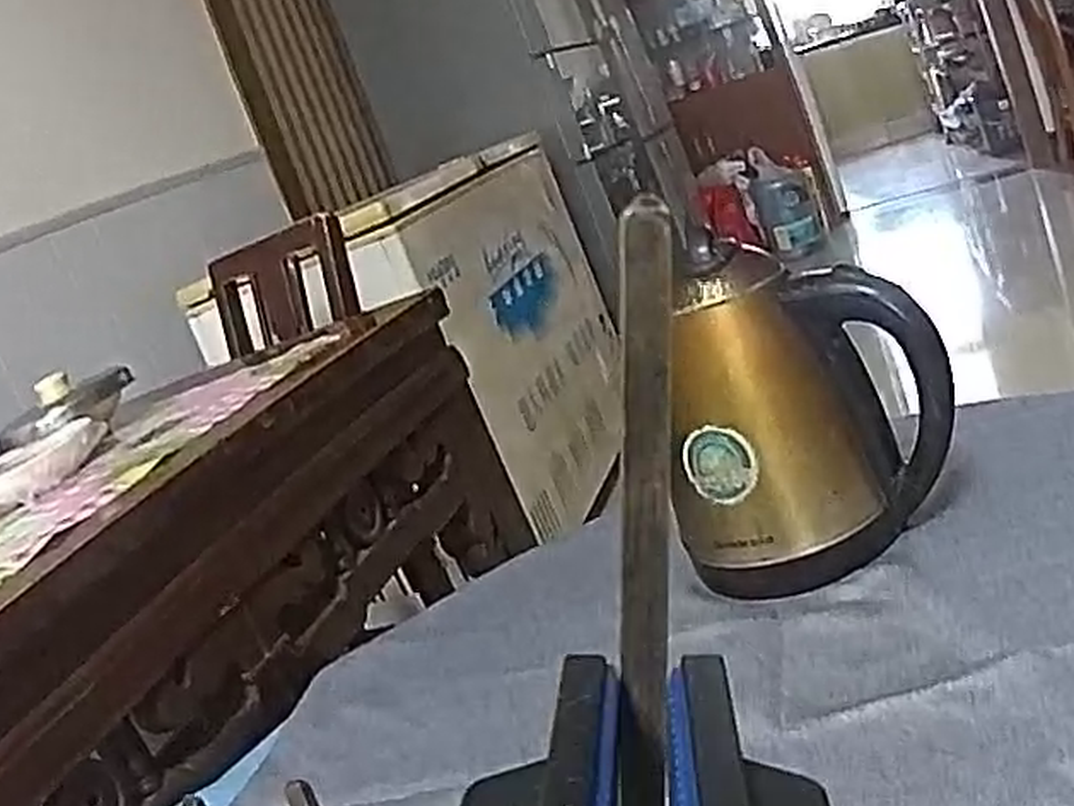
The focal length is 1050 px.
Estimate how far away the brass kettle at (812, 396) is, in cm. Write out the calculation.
Real span: about 20.6 cm
Endpoints: (810, 590), (815, 263)
Span in pixels = sqrt((815 - 810)^2 + (590 - 263)^2) = 327 px
Distance = focal length * real span / span in pixels = 1050 * 20.6 / 327 = 66.1 cm
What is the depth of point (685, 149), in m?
4.540
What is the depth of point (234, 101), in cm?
253.4
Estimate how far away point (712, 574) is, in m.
0.688
